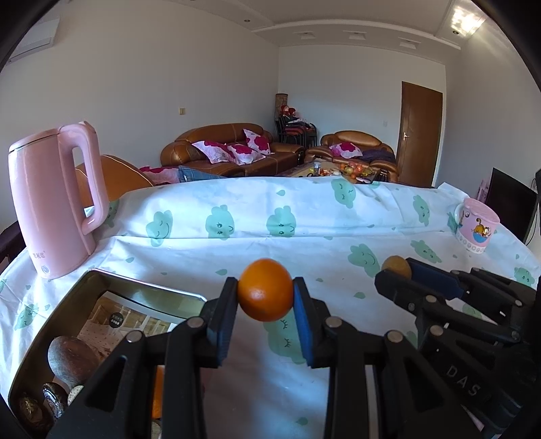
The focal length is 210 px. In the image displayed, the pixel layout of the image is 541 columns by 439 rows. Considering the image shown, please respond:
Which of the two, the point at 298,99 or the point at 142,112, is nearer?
the point at 142,112

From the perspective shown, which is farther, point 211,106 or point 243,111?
point 243,111

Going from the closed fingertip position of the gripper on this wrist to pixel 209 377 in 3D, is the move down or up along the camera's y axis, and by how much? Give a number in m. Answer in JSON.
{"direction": "down", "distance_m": 0.078}

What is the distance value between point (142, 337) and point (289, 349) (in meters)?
0.125

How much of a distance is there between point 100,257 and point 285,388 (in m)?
0.301

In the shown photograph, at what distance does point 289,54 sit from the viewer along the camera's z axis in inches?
126.91

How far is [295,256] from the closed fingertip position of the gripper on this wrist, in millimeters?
136

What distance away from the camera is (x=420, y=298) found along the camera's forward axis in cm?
8.9

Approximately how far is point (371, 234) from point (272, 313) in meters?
0.265

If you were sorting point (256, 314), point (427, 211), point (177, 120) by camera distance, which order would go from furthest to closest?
point (177, 120), point (427, 211), point (256, 314)

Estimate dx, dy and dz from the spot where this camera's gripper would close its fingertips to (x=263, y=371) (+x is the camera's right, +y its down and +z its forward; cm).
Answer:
(-0.1, 7.4, 0.3)

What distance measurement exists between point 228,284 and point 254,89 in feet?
13.167

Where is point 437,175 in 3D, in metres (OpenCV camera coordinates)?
(3.385, -1.094, 2.890)

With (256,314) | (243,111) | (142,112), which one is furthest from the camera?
(243,111)

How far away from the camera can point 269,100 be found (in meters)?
3.597

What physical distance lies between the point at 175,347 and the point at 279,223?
258mm

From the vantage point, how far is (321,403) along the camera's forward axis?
0.353 ft

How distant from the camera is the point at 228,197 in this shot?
1.024 feet

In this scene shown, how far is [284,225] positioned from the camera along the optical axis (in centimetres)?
30.8

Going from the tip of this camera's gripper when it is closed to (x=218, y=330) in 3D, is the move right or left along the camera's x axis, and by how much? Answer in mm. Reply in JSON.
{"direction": "left", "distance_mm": 18}

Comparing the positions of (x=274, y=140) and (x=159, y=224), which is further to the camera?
(x=274, y=140)

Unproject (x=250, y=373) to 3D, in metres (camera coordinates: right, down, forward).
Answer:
(-0.011, 0.110, 0.132)

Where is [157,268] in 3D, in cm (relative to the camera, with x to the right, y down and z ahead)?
(-13.4, 4.7, 23.1)

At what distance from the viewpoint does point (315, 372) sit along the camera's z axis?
0.428 ft

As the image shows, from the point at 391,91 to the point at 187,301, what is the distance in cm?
446.1

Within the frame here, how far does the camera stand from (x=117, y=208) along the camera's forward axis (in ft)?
0.961

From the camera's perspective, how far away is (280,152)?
9.918 ft
